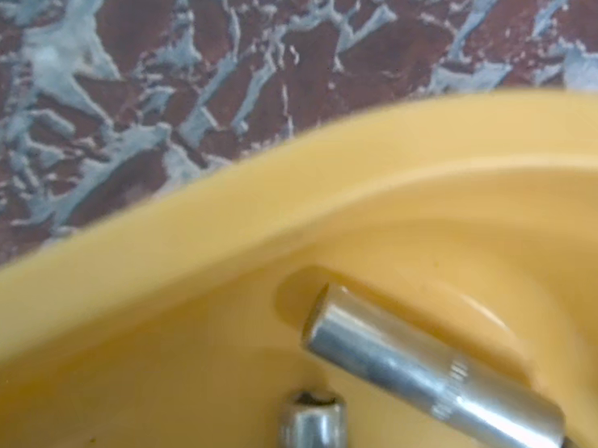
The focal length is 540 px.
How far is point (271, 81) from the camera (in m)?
0.106
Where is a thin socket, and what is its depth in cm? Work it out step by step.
Location: (355, 333)
Edges: (312, 311), (560, 447)
Apparent span = sqrt((560 - 312)^2 + (447 - 311)^2) = 283 px
True span ≈ 4.7 cm
Distance from the camera = focal length * true span / apparent span = 540 * 4.7 / 283 = 9.0 cm
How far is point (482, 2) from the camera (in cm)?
11.0
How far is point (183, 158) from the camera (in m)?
0.105
